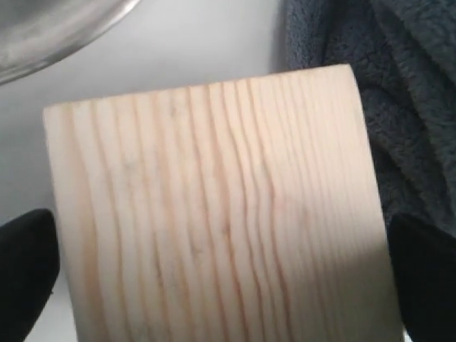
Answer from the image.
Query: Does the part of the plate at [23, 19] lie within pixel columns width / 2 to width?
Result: no
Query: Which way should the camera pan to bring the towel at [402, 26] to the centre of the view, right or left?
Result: right
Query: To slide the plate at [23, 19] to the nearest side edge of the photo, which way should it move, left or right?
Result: left
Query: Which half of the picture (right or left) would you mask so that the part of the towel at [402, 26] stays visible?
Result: left
